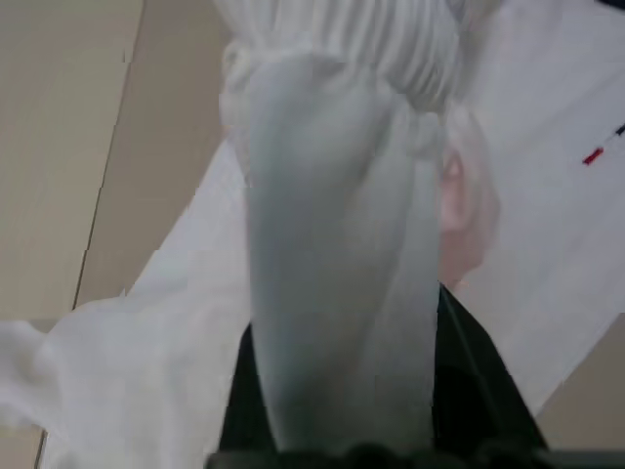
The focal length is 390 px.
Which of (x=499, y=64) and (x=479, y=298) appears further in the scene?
(x=499, y=64)

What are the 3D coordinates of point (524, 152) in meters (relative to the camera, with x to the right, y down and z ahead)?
(0.118, -0.047, 0.211)

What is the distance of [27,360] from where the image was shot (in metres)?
0.215

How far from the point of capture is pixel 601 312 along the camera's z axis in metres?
0.165

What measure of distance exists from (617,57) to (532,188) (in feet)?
0.348

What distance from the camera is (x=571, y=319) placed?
0.167 m

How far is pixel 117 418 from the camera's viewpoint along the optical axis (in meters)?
0.185

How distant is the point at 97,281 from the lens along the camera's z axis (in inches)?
10.33

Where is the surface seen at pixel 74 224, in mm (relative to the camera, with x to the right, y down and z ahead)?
(-184, -10, 296)

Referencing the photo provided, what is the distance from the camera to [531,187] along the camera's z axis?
20.0 centimetres

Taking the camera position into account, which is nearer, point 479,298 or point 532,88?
point 479,298

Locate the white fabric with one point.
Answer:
[342,282]

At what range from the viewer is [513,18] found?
261 millimetres

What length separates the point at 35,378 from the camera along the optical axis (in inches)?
8.10

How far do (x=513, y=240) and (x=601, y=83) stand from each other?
0.383 feet

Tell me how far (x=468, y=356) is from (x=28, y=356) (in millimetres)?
247

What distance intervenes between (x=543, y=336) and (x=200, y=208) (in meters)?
0.208

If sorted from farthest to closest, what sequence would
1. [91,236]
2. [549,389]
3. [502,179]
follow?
[91,236]
[502,179]
[549,389]
